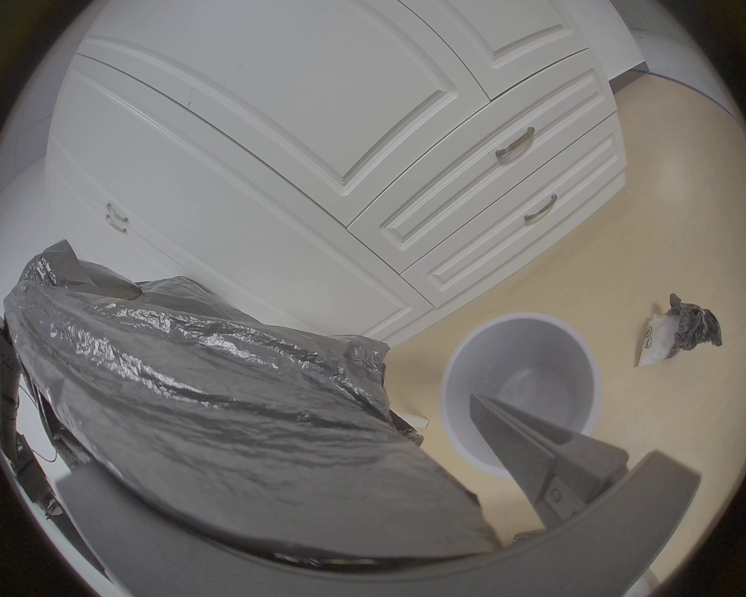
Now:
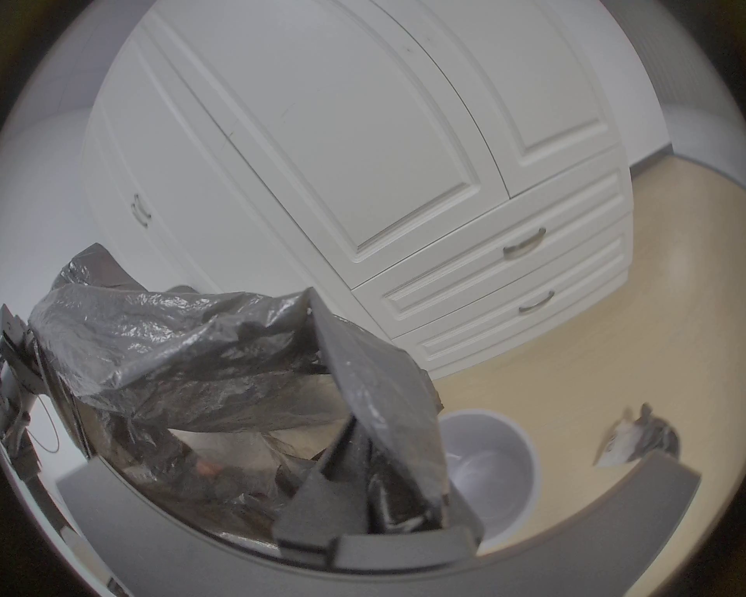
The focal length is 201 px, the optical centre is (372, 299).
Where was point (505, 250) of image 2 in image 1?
[497, 153]
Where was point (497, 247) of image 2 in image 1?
[489, 151]
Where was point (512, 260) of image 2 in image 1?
[507, 164]
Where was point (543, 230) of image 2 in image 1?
[532, 129]
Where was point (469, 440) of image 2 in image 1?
[504, 357]
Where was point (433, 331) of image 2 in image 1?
[441, 256]
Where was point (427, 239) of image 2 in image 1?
[415, 154]
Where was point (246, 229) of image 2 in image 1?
[223, 193]
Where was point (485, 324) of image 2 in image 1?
[493, 240]
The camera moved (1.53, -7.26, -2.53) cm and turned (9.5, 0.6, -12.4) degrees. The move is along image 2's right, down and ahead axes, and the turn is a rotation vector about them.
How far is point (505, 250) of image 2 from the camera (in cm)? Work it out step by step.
In image 1: (497, 153)
Lens distortion: too large to triangulate
Depth ≈ 37.9 cm
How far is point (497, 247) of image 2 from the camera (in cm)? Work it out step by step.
In image 1: (489, 151)
Lens distortion: too large to triangulate
Depth ≈ 38.4 cm
